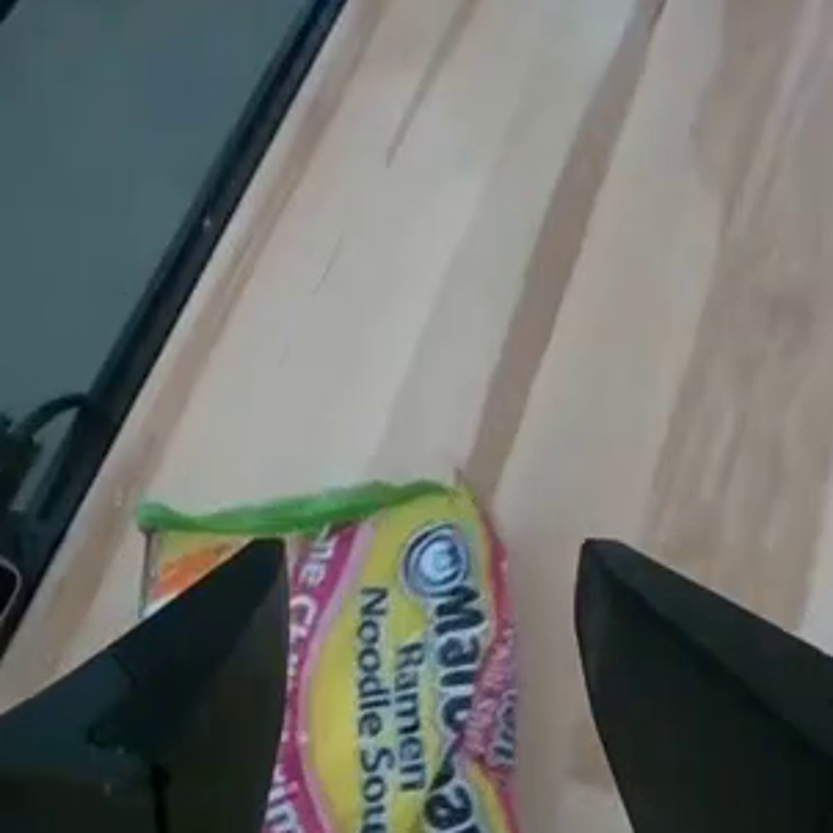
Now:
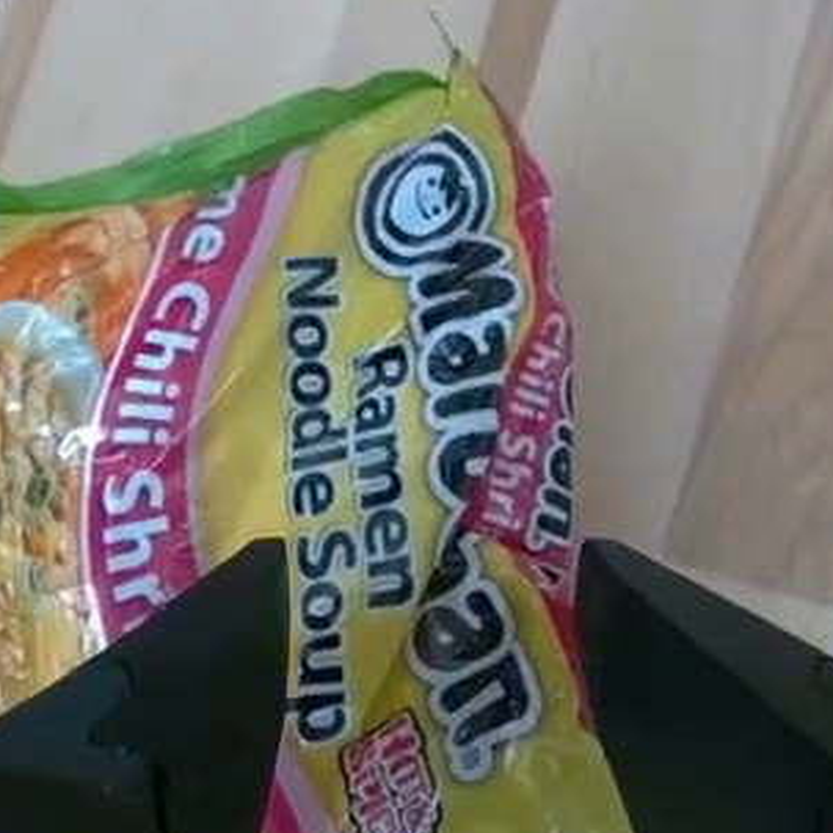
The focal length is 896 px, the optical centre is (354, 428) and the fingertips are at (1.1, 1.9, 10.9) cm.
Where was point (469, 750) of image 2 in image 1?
out of view
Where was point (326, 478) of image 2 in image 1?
[377, 716]
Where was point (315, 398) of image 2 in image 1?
[372, 669]
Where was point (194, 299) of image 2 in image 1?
[307, 606]
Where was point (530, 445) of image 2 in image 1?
[492, 704]
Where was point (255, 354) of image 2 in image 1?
[340, 641]
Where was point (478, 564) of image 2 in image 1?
[460, 770]
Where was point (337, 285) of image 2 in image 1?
[388, 604]
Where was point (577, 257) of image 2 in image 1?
[522, 589]
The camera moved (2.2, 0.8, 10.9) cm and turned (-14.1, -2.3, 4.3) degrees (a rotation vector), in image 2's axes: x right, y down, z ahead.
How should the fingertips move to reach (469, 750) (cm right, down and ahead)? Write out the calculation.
Match in image 1: out of view, so can't triangulate
Depth ≈ 11.2 cm
Right of the camera = (x − centre x) × depth / focal length = (469 − 354) × 11.2 / 896 = 1.4 cm
Down from the camera = (y − centre y) × depth / focal length = (750 − 428) × 11.2 / 896 = 4.0 cm
Offset = (right, down, depth) − fingertips = (1.4, 4.0, 11.2) − (1.1, 1.9, 10.9) = (0.3, 2.1, 0.3) cm
Between the fingers? no
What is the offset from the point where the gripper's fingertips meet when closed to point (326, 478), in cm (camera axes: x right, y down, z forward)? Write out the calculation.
Match in image 1: (377, 716)
Lens distortion: small
Corrected for the turn = (377, 716) rotated by (14.1, 2.3, -4.3) degrees = (424, 483)
Shift in x = 424 − 326 = 98 px
Pixels from centre = 424 − 354 = 70 px
Depth = (focal length × move right − pixels from centre × move ahead) / shift = (896 × 2.2 − 70 × 10.9) / 98 = (1971.2 − 763) / 98 = 1208.2 / 98 = 12.3 cm
Right of the camera = (x − centre x) × depth / focal length = (326 − 354) × 12.3 / 896 = -0.4 cm
Down from the camera = (y − centre y) × depth / focal length = (478 − 428) × 12.3 / 896 = 0.7 cm
Offset = (right, down, depth) − fingertips = (-0.4, 0.7, 12.3) − (1.1, 1.9, 10.9) = (-1.5, -1.2, 1.4) cm
Between the fingers? no
